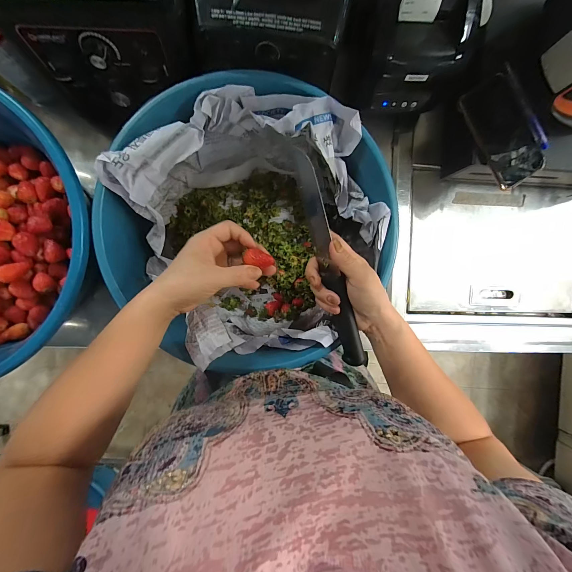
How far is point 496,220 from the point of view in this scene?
0.54 metres

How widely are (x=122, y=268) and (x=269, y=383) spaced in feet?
0.78

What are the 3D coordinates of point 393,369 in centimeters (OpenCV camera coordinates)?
(13.0, 10.1, 32.5)

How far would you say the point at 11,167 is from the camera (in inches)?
14.92

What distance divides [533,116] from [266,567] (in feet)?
2.05

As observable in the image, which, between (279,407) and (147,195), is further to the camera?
(147,195)

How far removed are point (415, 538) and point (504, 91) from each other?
571mm

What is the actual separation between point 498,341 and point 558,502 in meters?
0.71

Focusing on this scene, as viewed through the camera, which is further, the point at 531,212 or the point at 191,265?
the point at 531,212

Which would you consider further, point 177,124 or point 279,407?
point 177,124

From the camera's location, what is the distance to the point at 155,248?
0.37m

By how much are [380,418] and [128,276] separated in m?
0.33

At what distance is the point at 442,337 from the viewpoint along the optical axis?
95.8cm

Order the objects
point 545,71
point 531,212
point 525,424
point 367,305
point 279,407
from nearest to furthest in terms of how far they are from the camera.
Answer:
1. point 279,407
2. point 367,305
3. point 545,71
4. point 531,212
5. point 525,424

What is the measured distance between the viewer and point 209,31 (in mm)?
307

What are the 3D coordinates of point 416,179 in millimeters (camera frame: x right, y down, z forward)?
(251, -204, 515)

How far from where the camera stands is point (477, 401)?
1.35 meters

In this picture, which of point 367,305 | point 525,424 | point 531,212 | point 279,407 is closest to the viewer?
point 279,407

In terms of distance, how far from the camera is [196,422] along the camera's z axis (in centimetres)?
19.8

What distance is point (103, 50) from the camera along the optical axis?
30.2 cm

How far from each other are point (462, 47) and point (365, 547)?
56.1cm

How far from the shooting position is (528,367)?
4.137ft

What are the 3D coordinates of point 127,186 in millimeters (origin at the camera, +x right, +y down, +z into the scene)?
(-183, -115, 311)
